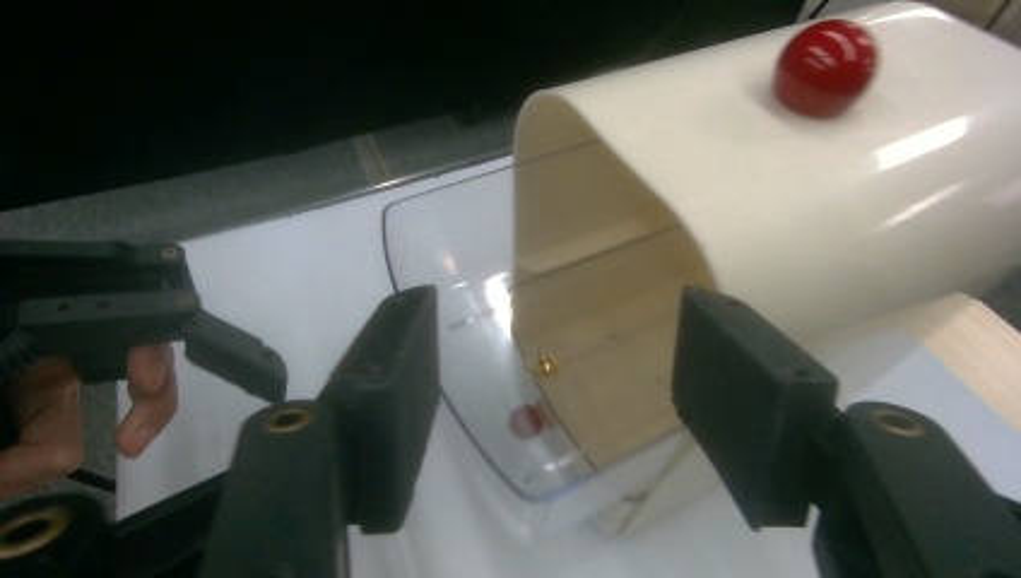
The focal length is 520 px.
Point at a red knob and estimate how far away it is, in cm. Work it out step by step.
Position in the image: (827, 59)
Edge pixels: (795, 37), (854, 97)
Size in the image = sqrt((854 - 795)**2 + (97 - 37)**2) = 84 px
Actual size ~ 2.3 cm
Depth = focal length * actual size / size in the image = 520 * 2.3 / 84 = 14.2 cm
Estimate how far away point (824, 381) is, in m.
0.07
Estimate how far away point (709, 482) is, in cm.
26.5
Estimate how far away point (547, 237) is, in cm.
25.0
